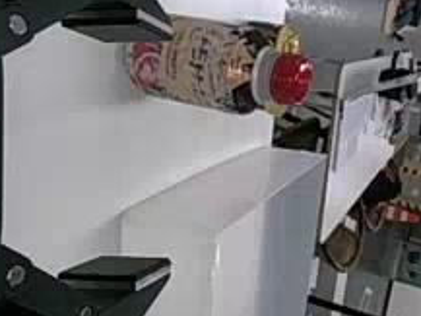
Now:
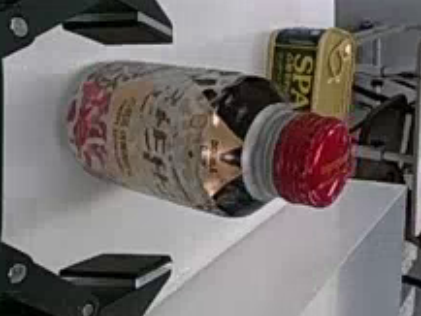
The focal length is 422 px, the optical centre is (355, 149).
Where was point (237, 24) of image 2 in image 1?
[223, 9]
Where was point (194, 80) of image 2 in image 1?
[224, 25]
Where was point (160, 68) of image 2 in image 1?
[195, 18]
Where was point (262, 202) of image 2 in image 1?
[258, 105]
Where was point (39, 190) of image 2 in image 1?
[100, 85]
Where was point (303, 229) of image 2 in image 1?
[251, 170]
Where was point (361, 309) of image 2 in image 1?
[280, 264]
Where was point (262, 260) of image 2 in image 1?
[223, 182]
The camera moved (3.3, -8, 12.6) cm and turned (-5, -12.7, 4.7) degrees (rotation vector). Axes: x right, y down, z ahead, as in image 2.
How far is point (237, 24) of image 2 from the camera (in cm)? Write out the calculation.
Match in image 1: (223, 9)
Lens distortion: small
Corrected for the turn = (223, 9) rotated by (5, 12.7, -4.7) degrees = (306, -18)
Shift in x = 306 - 237 = 69 px
Pixels from centre = 306 - 355 = -49 px
Depth = (focal length · move right - pixels from centre · move ahead) / shift = (422 · 3.3 - (-49) · 12.6) / 69 = (1392.6 - (-617.4)) / 69 = 2010 / 69 = 29.1 cm
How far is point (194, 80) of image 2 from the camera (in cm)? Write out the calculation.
Match in image 1: (224, 25)
Lens distortion: small
Corrected for the turn = (224, 25) rotated by (5, 12.7, -4.7) degrees = (308, -2)
Shift in x = 308 - 194 = 114 px
Pixels from centre = 308 - 355 = -47 px
Depth = (focal length · move right - pixels from centre · move ahead) / shift = (422 · 3.3 - (-47) · 12.6) / 114 = (1392.6 - (-592.2)) / 114 = 1984.8 / 114 = 17.4 cm
